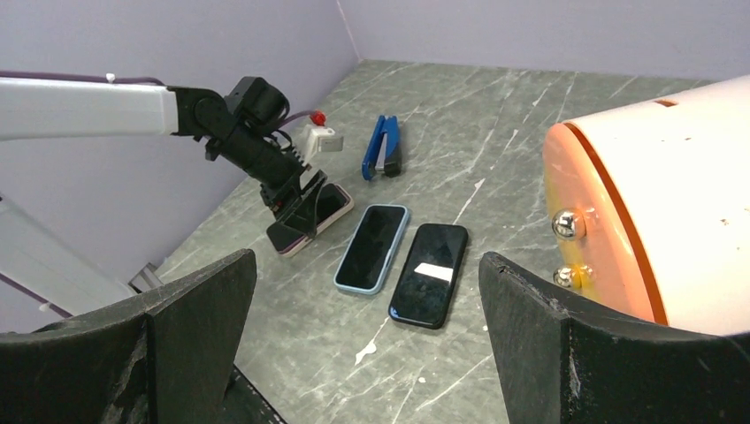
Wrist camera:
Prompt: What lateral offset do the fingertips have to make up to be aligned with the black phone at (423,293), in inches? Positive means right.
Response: +2.3

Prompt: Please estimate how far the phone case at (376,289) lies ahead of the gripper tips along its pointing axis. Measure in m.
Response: 0.176

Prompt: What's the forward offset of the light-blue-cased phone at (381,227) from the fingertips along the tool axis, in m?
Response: 0.279

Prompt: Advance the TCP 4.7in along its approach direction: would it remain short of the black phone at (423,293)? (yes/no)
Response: yes

